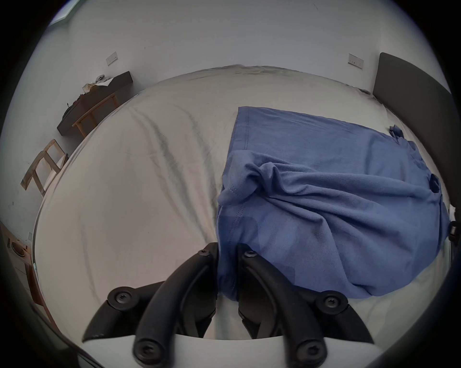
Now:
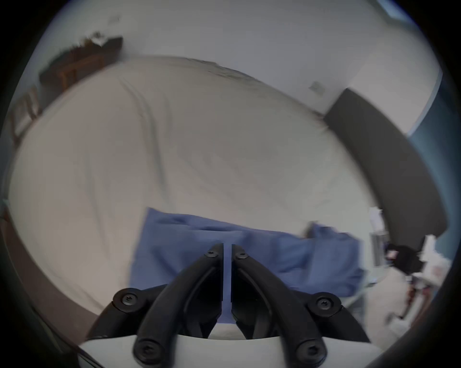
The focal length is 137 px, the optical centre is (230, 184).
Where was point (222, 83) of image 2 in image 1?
[256, 79]
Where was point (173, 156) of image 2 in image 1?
hidden
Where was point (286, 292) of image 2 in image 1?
on the gripper
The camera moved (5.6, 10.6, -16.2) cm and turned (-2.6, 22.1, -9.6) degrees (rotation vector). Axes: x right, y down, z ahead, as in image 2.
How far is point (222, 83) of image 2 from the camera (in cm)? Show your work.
Same point in image 1: (256, 79)
Lens distortion: too large to triangulate
Depth ≈ 63.8 cm
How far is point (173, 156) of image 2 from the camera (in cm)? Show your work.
Same point in image 1: hidden, so can't triangulate
Depth ≈ 25.6 cm
